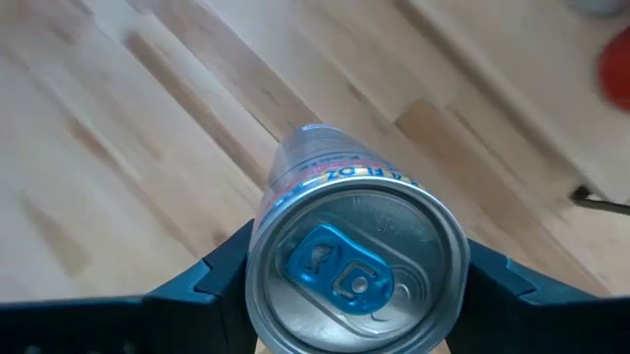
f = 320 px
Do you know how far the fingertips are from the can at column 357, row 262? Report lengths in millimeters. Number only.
35
